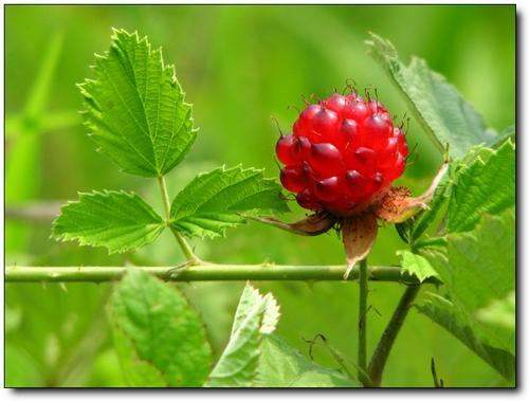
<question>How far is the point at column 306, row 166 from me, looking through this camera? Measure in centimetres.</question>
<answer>18.7 cm</answer>
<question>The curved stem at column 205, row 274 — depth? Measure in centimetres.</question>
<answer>19.6 cm</answer>
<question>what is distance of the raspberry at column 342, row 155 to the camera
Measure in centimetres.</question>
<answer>18.8 cm</answer>
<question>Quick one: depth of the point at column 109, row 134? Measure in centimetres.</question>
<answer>19.9 cm</answer>
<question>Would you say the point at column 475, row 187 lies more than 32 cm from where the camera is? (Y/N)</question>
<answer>N</answer>
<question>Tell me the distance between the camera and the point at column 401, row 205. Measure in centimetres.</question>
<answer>18.8 cm</answer>
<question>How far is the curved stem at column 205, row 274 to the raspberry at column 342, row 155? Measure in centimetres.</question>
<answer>2.3 cm</answer>
